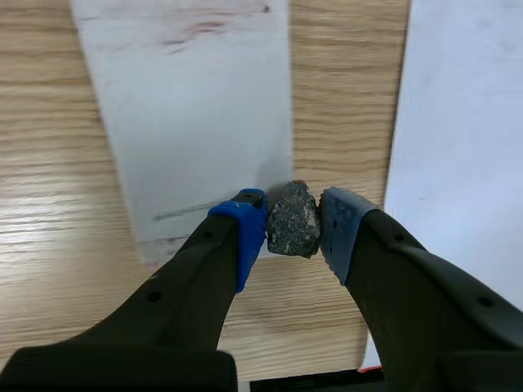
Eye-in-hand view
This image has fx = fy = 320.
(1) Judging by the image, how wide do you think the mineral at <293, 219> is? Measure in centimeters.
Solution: 2.1 centimeters.
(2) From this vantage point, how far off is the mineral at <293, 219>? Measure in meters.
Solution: 0.127 meters.
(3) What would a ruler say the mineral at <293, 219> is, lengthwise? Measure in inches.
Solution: 1.2 inches.
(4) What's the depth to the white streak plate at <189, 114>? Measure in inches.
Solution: 4.0 inches.
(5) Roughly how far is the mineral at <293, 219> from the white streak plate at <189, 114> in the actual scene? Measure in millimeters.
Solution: 55 millimeters.
